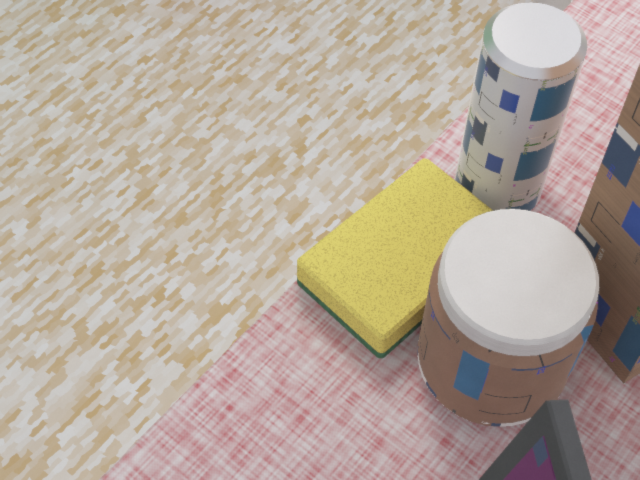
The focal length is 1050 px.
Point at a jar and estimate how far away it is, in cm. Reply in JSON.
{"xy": [506, 316], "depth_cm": 49.0}
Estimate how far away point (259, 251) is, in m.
1.685
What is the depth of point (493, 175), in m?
0.595
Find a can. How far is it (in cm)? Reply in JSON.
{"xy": [519, 103], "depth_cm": 54.0}
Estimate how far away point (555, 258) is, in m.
0.508
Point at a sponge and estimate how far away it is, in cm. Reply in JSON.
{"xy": [387, 256], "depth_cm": 58.9}
